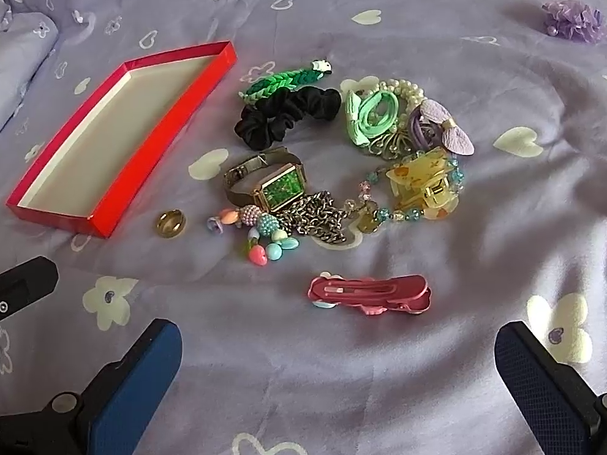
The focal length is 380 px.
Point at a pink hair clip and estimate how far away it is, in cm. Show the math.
Location: (367, 293)
Edge pixels: (307, 295), (430, 295)
Size in pixels = 430 − 307 = 123 px
Actual size ≈ 6.0 cm
Distance from the camera = focal length × actual size ÷ size in pixels = 380 × 6.0 ÷ 123 = 18.5 cm
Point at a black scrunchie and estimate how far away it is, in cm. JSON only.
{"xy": [284, 116], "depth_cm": 29.1}
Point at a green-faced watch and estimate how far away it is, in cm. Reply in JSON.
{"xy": [276, 179], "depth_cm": 24.4}
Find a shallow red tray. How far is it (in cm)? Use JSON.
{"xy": [162, 149], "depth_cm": 33.5}
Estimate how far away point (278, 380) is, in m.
0.159
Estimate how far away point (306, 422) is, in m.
0.144
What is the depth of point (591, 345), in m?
0.138
